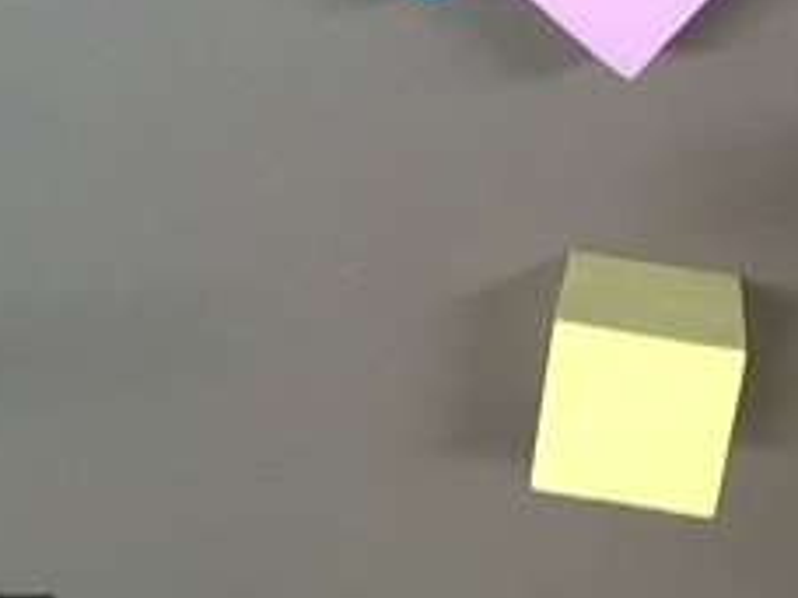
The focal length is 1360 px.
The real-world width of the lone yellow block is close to 0.06 m.
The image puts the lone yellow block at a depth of 0.42 m.
